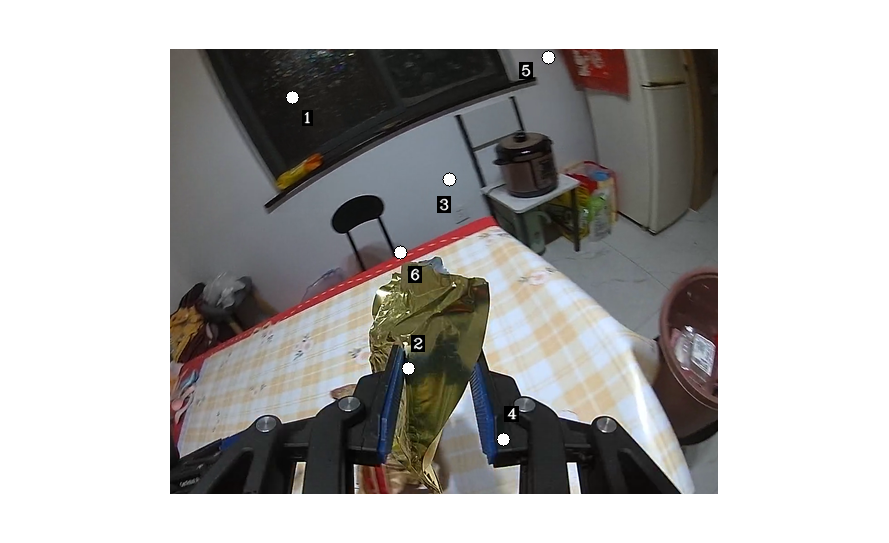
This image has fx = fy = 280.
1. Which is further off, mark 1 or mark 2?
mark 1
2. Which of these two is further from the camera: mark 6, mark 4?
mark 6
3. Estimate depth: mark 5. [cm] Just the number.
117.4
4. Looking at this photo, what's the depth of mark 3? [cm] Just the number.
142.9
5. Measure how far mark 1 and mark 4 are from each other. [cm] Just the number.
153.5
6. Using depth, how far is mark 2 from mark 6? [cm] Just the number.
146.4
